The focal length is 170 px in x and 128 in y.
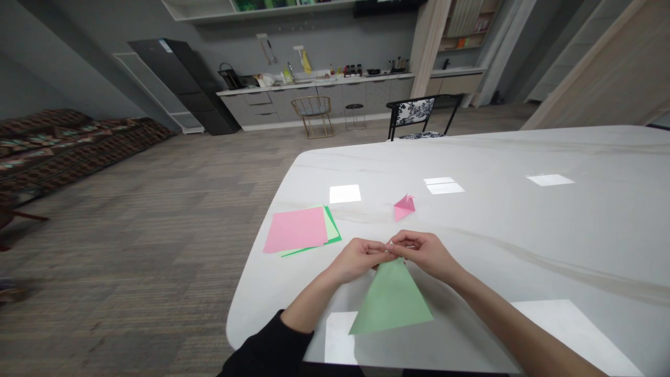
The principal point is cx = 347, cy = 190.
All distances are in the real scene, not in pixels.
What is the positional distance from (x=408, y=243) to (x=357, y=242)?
0.332 ft

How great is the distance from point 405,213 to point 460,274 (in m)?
0.222

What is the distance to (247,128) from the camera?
332.8 centimetres

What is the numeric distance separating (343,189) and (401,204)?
197 millimetres

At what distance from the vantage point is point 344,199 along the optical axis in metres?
0.527

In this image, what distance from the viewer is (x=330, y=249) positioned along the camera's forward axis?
0.383 m

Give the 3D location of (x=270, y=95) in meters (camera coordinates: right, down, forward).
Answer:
(-1.299, -2.144, 2.809)

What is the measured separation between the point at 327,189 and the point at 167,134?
15.822 ft

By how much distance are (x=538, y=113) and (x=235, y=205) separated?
140.66 inches

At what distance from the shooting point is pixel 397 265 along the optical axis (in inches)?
11.05

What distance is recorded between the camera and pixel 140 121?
10.780 feet

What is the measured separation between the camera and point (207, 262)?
1122 mm

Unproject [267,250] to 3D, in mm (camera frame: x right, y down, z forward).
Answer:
(-192, 190, 398)

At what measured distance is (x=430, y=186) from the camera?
9.720 feet

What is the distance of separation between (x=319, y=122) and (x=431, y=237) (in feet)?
9.181

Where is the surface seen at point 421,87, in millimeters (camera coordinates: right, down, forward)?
(1152, -2135, 2592)

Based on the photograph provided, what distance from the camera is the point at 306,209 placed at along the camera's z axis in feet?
1.618

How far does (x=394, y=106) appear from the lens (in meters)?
1.141
